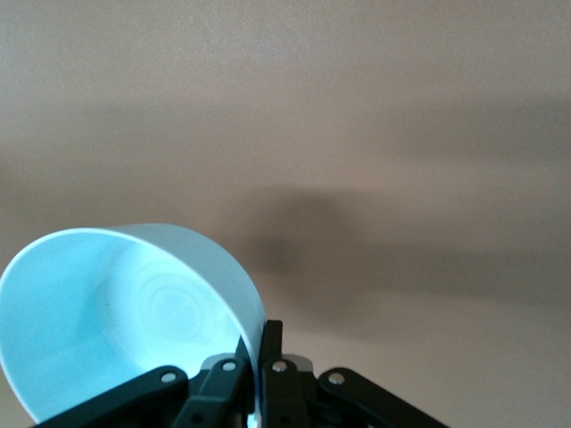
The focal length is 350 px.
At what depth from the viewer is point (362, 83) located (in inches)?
7.94

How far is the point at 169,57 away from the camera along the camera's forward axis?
0.740 ft

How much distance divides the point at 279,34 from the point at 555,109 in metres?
0.157

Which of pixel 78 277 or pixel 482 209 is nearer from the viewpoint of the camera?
pixel 78 277

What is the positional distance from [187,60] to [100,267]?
0.141m

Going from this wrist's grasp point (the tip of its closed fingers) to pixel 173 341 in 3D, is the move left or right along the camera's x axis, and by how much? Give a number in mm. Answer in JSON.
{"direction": "left", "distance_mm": 50}

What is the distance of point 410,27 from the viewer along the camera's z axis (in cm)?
18.5

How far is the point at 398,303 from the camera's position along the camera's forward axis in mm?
250

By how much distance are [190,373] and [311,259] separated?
113 millimetres

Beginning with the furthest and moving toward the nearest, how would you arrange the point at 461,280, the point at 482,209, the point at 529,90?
the point at 461,280 → the point at 482,209 → the point at 529,90

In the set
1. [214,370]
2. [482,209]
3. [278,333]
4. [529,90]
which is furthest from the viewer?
[482,209]

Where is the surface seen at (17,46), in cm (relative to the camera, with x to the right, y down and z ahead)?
(-19.9, -12.4, 25.2)

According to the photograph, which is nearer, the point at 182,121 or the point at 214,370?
the point at 214,370

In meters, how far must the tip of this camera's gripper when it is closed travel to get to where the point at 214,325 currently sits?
0.029

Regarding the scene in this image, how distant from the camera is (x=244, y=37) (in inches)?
8.23

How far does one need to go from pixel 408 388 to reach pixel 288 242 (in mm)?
155

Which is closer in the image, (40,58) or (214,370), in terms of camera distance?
(214,370)

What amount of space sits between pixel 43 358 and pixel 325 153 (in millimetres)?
186

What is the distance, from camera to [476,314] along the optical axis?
0.237m

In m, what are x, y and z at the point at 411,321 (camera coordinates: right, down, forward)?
(0.091, 0.078, 0.252)

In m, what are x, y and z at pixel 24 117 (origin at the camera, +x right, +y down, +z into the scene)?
(-0.212, -0.079, 0.275)

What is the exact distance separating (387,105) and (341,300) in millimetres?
143

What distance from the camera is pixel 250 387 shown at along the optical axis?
127 mm

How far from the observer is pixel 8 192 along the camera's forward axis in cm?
31.2

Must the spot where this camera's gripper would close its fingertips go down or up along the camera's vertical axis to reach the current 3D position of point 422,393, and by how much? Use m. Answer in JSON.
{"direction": "down", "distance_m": 0.083}

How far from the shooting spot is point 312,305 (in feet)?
0.886

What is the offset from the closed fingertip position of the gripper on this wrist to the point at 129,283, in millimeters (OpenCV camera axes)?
(-70, -25, 11)
